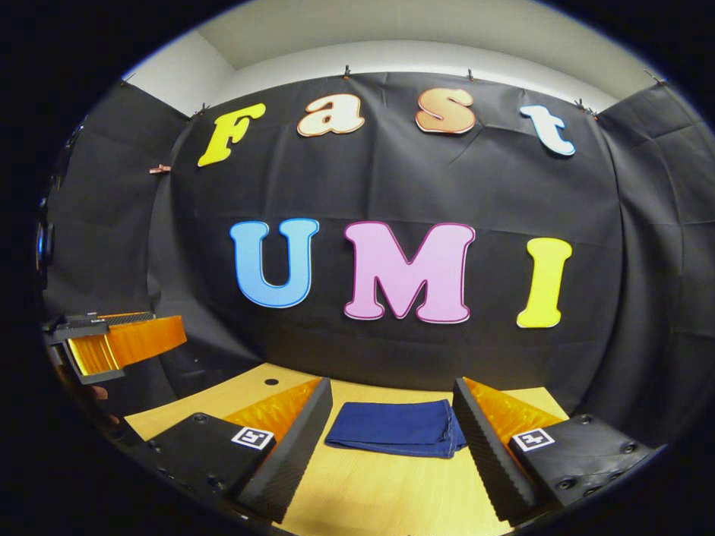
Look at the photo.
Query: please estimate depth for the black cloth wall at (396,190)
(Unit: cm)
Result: ~67.2 cm
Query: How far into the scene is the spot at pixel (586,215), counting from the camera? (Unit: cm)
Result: ~50.3 cm
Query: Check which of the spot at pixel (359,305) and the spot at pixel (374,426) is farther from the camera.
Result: The spot at pixel (359,305)
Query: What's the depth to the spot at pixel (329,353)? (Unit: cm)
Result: ~78.1 cm
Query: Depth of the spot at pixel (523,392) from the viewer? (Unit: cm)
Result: ~56.0 cm
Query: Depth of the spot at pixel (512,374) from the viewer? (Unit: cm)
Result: ~58.4 cm
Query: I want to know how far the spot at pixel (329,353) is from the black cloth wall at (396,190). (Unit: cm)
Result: ~63.2 cm
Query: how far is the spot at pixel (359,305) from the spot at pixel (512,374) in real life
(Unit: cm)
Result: ~55.6 cm
